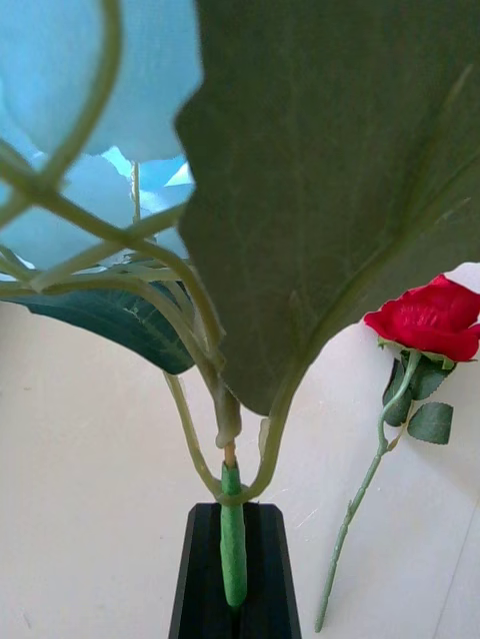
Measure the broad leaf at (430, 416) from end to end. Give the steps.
Actual size ≈ 3.1 cm
Opposite edges: (426, 442), (433, 402)
Apparent size = √((433 - 426)² + (442 - 402)²) = 41 px
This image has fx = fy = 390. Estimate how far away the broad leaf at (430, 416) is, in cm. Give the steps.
Depth = focal length · actual size / apparent size = 390 · 3.1 / 41 = 29.5 cm
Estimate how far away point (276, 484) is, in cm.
32.9
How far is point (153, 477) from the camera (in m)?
0.321
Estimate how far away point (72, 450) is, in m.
0.317
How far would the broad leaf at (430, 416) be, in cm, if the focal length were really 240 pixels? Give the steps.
Depth = focal length · actual size / apparent size = 240 · 3.1 / 41 = 18.1 cm
